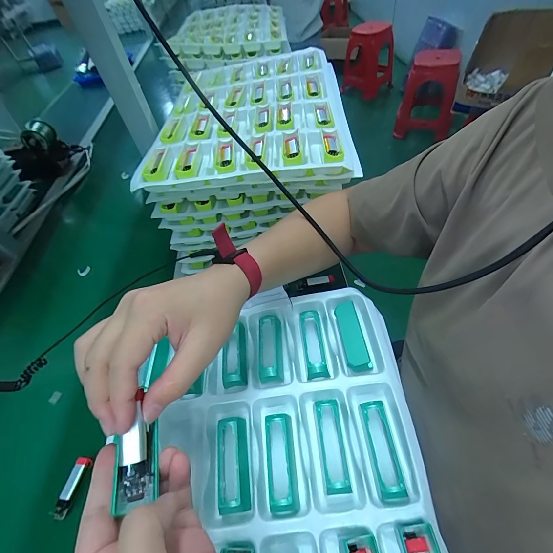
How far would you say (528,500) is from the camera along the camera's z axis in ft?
0.640

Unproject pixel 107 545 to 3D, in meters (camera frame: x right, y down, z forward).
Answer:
(-0.099, 0.157, 0.176)

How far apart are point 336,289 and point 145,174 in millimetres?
321

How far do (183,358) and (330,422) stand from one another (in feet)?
0.583

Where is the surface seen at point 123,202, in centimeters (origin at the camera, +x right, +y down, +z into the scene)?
(-60.2, -29.4, 118.8)

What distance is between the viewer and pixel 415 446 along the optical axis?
0.926 feet

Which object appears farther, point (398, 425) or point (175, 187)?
point (175, 187)

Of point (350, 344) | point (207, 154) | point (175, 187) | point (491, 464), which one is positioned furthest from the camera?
point (207, 154)

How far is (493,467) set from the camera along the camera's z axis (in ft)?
0.743

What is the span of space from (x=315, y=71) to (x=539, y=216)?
0.569 metres

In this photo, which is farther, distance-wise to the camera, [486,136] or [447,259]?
[447,259]

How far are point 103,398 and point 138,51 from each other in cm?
249.5

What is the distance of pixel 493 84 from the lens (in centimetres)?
153.0

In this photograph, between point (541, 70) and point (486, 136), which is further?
point (541, 70)

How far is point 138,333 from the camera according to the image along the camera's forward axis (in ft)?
0.654

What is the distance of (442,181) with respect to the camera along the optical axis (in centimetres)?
28.3

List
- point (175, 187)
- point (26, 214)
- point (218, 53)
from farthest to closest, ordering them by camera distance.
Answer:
point (26, 214), point (218, 53), point (175, 187)

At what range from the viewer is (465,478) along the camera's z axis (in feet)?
0.855

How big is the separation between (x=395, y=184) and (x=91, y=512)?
0.381 m

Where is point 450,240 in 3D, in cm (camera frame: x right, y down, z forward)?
(16.0, -3.3, 27.7)

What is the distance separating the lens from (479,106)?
140.3 centimetres

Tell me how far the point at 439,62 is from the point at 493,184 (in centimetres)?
259.6

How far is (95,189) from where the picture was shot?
1101 mm
